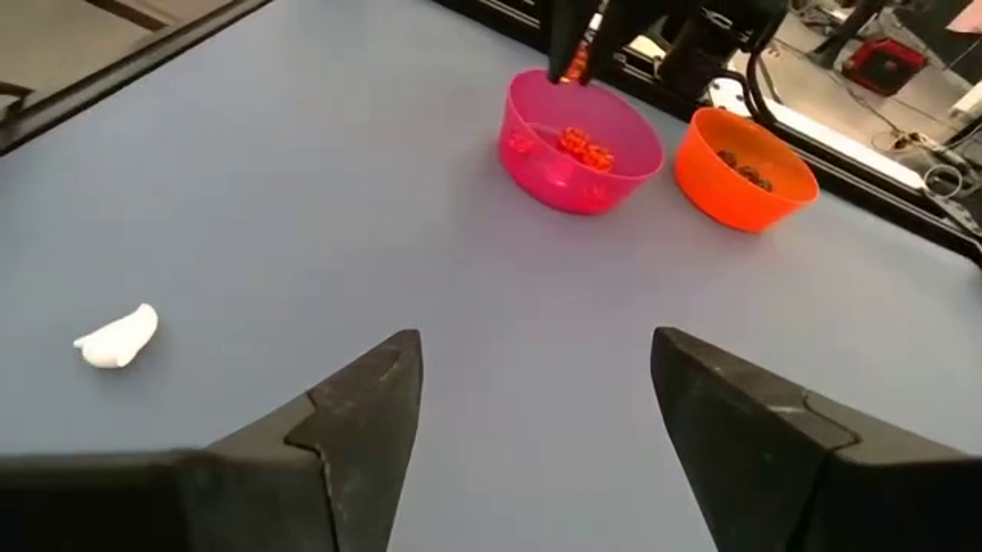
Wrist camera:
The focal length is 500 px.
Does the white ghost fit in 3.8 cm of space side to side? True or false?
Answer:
True.
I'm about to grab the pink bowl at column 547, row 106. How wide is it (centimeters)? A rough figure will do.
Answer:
11 cm.
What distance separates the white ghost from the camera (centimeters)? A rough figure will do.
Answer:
18 cm.
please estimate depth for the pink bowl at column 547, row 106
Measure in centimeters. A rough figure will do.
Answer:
38 cm.
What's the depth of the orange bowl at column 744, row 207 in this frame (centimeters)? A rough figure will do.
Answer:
38 cm.
